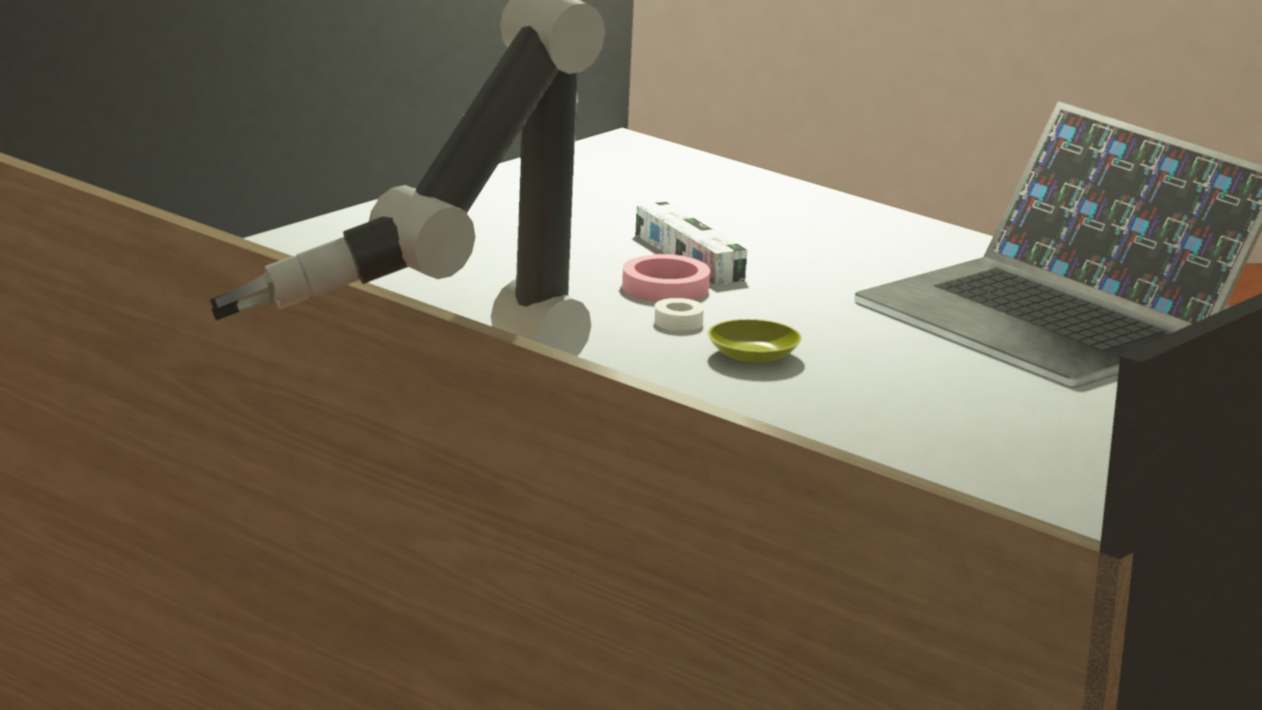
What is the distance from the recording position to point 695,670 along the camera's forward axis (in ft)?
9.720

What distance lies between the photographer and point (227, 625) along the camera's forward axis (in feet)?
11.165

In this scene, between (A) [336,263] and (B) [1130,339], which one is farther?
(B) [1130,339]

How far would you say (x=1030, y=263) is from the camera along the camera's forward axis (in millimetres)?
3880

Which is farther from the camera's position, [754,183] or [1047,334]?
[754,183]

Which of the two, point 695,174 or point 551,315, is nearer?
point 551,315

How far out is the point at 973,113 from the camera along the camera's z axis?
653.9 cm

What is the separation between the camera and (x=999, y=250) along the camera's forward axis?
391.6cm

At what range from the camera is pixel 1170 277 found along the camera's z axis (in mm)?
3749

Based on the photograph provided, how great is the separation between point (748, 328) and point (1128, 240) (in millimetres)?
494

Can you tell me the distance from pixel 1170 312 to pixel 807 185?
639 mm

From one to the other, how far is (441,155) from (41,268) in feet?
1.915

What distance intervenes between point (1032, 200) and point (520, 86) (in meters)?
0.972

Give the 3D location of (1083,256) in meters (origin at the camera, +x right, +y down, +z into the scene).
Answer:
(0.539, -0.118, 3.836)

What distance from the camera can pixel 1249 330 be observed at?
2681 mm

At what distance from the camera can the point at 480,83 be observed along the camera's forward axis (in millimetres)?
4160

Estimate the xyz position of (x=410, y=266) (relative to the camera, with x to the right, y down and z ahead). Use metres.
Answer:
(-0.210, -0.085, 3.063)

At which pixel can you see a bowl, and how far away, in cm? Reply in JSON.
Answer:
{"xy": [754, 340], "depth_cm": 363.4}
